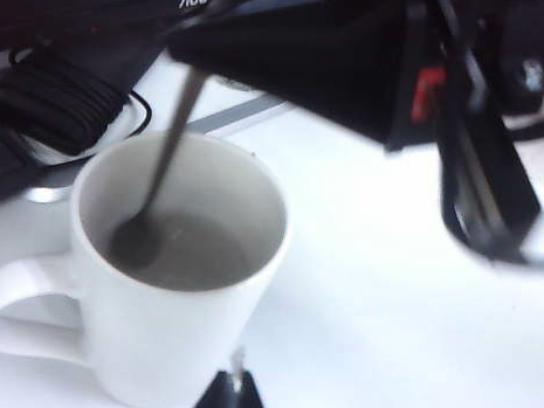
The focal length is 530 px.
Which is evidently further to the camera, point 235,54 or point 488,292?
point 488,292

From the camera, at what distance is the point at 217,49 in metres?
0.165

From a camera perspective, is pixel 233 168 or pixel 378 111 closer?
pixel 378 111

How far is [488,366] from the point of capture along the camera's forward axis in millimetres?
341

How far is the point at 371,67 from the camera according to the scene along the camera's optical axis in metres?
0.163

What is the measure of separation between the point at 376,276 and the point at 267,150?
0.130 metres

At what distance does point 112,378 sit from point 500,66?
0.202m

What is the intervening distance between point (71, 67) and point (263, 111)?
5.85 inches

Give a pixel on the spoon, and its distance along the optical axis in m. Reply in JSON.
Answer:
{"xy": [169, 159], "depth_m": 0.225}

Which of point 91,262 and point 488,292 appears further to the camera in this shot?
point 488,292

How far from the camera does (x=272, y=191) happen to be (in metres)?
0.222

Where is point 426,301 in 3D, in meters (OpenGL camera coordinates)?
(0.105, -0.066, -0.362)

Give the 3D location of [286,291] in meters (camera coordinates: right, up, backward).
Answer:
(0.009, -0.055, -0.337)

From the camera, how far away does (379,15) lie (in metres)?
0.144

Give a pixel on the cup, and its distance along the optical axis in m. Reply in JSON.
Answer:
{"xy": [178, 304], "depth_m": 0.179}

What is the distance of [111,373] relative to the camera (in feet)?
0.786

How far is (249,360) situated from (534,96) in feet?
0.710

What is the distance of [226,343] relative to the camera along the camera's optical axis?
22.5 centimetres

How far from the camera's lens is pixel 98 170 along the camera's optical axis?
0.205 m
